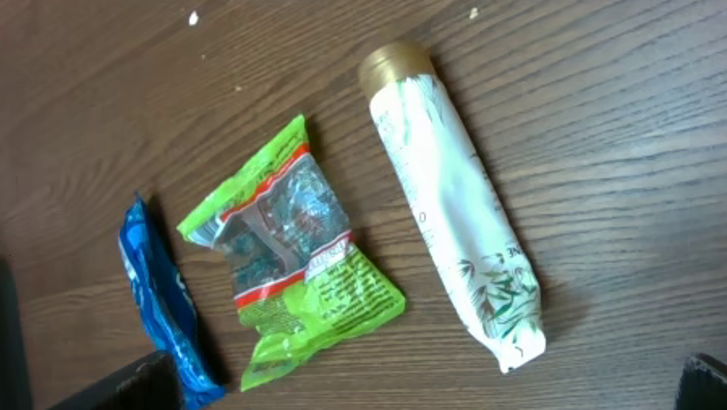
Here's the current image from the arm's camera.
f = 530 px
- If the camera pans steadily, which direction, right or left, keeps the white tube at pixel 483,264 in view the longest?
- right
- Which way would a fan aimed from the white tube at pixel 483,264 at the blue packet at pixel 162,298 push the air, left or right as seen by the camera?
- left
